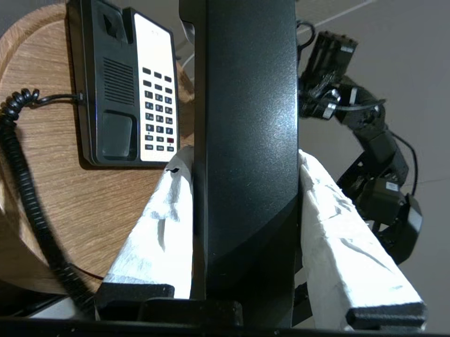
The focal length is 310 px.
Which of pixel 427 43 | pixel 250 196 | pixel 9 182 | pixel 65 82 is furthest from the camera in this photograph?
pixel 427 43

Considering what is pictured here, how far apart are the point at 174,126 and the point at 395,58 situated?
692 millimetres

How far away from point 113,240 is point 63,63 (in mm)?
228

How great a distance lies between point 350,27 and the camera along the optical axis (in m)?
0.869

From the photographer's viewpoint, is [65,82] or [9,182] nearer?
[9,182]

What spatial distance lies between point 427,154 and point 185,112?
669 mm

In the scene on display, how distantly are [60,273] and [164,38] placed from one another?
0.353m

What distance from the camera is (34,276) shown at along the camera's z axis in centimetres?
32.2

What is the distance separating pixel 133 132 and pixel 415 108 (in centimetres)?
76.7

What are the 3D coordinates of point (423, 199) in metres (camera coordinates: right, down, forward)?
(0.541, 0.087, 0.829)

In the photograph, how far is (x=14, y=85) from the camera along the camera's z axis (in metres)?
0.307

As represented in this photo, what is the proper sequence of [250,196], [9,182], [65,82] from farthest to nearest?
[65,82] > [9,182] > [250,196]

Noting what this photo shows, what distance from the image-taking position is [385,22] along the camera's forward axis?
2.710 feet

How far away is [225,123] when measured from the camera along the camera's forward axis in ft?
0.305

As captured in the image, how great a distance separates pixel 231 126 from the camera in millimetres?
93

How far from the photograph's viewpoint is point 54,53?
0.351 m

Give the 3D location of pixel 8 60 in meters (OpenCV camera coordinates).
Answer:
(-0.228, -0.113, 0.307)

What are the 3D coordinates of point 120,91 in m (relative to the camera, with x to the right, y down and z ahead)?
(-0.131, -0.096, 0.371)

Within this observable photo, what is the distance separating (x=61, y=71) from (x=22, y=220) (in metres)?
0.182

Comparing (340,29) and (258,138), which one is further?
(340,29)

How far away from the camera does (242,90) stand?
9.4 cm

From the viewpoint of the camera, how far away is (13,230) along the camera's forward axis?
10.78 inches

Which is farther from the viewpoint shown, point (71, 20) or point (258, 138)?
point (71, 20)
